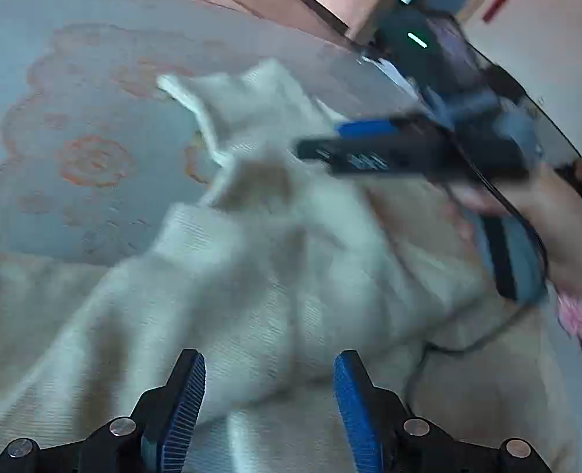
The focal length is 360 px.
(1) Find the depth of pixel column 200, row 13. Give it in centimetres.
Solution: 52.5 cm
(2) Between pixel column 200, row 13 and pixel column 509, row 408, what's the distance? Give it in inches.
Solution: 28.2 in
